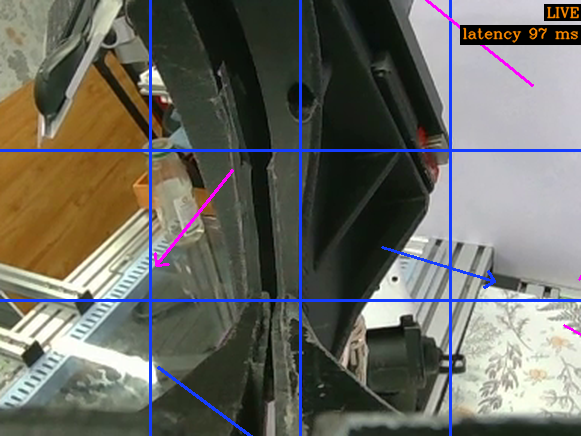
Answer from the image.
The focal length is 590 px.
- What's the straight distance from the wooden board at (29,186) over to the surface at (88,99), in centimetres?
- 45 cm
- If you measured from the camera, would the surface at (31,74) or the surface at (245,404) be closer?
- the surface at (245,404)
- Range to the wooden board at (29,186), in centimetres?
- 207 cm
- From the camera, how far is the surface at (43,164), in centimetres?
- 211 cm
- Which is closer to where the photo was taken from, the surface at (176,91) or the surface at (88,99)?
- the surface at (176,91)
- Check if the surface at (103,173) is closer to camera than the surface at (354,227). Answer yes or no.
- no
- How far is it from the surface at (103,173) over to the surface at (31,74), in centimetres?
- 47 cm
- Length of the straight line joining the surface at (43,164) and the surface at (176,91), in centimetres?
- 213 cm
